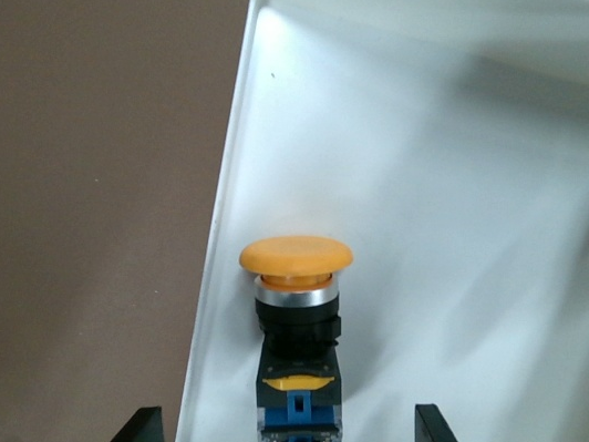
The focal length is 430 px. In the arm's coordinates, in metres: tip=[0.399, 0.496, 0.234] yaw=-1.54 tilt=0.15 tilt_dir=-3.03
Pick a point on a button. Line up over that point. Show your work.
Button: at (293, 345)
Where the gripper would land: (288, 412)
Error right in the picture ~ 0.002 m
Error up in the picture ~ 0.027 m
Picture right, in the arm's axes = (cos(yaw), sin(yaw)) = (cos(-1.54), sin(-1.54)) = (0.031, -1.000)
Picture up, in the arm's axes = (-sin(yaw), cos(yaw)) = (1.000, 0.031)
Move = error right * picture right + error up * picture up = 0.002 * (0.031, -1.000) + 0.027 * (1.000, 0.031) = (0.027, -0.001) m
Target = tip + move = (0.399, 0.496) + (0.027, -0.001) = (0.426, 0.495) m
Length of the move = sqrt(0.027**2 + (-0.001)**2) = 0.027 m
Lined up before the move (within 0.02 m)? 0.027 >= 0.02, so no
